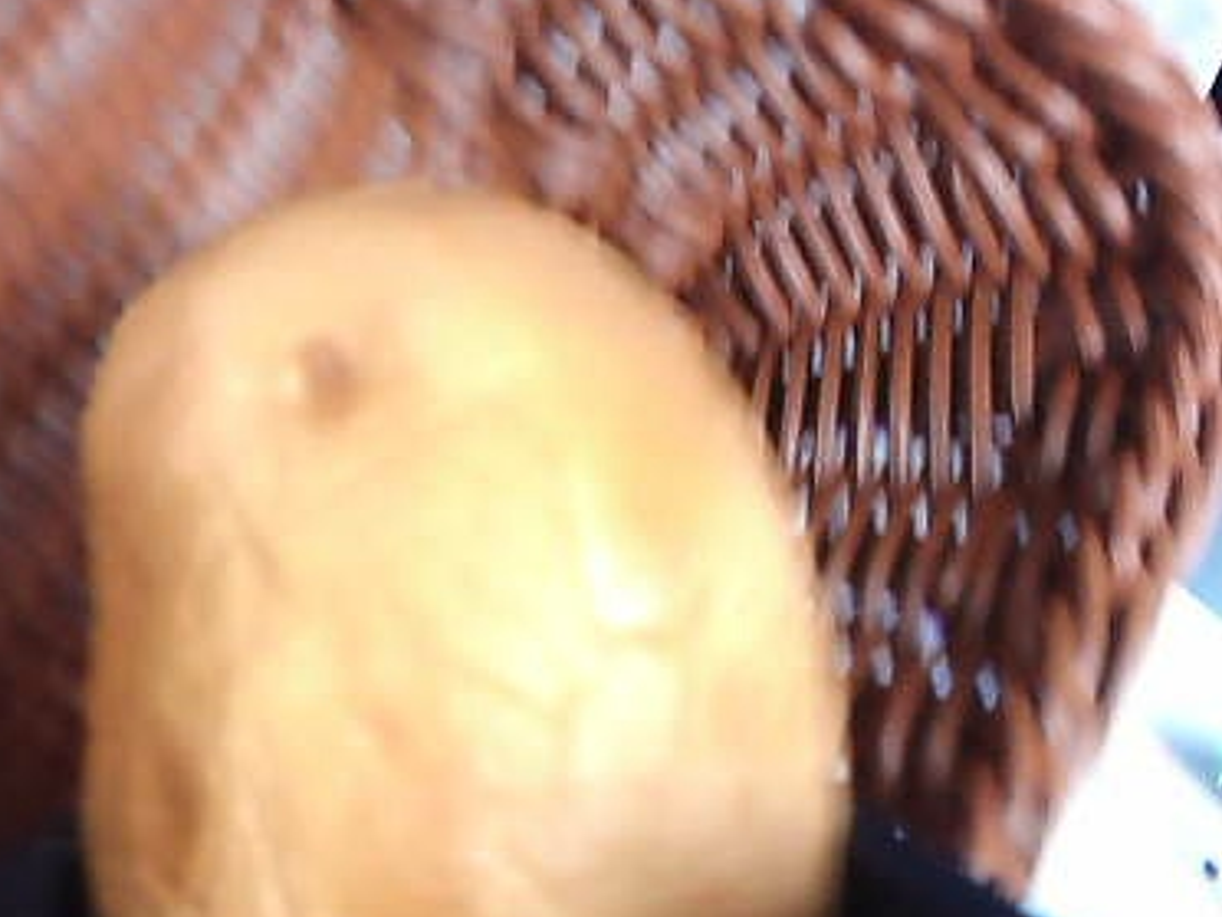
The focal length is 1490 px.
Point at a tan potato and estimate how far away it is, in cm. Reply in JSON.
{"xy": [471, 800], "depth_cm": 9.6}
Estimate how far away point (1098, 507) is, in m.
0.186
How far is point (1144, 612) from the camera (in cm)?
17.7
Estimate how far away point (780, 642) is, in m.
0.110
